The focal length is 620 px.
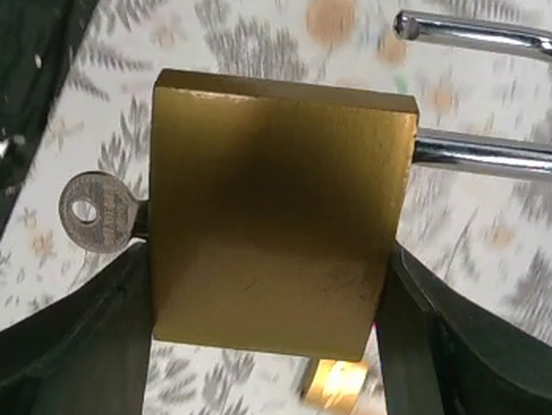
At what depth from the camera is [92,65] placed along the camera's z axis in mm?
316

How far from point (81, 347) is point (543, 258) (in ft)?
1.187

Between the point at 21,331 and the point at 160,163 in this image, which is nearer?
the point at 21,331

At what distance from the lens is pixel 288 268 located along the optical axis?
0.132 m

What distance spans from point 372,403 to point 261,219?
29.3cm

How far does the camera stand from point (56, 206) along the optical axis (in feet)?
1.073

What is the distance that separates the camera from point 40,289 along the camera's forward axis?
334 mm

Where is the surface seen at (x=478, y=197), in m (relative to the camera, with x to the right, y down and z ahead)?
(0.122, -0.007, 0.376)

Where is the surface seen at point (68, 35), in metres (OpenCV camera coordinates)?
(-0.107, -0.089, 0.314)

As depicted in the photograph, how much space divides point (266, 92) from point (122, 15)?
0.226m

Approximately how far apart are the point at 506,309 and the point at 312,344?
28.9 cm

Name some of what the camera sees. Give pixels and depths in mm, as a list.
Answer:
- big brass padlock (279, 206): 126 mm
- little silver key (98, 213): 134 mm

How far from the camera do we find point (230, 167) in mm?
122

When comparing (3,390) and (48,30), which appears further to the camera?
(48,30)

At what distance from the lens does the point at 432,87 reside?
0.356m

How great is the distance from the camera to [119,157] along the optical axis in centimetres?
32.9

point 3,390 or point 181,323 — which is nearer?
point 3,390

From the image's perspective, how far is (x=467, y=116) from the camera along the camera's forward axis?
0.364 m
